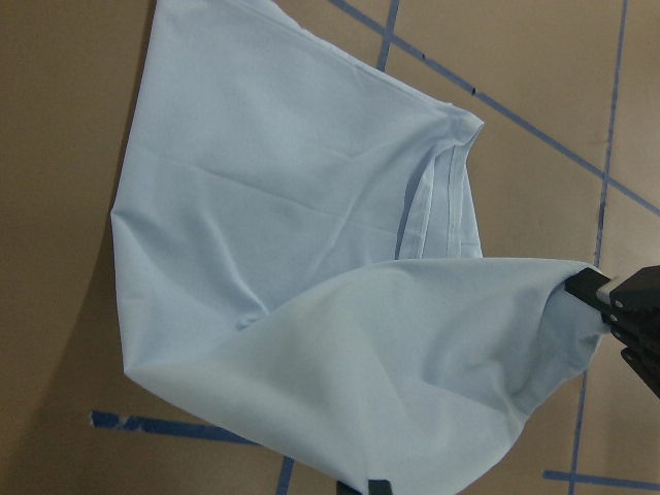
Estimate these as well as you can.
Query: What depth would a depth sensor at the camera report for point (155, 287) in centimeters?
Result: 35.0 centimetres.
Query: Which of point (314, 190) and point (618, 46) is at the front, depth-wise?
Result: Point (314, 190).
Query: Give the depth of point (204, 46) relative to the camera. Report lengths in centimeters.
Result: 38.6 centimetres.
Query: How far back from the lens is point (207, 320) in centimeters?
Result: 37.2 centimetres.
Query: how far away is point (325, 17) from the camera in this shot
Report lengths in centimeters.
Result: 45.7 centimetres.
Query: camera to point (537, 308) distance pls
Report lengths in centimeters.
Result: 36.6 centimetres.
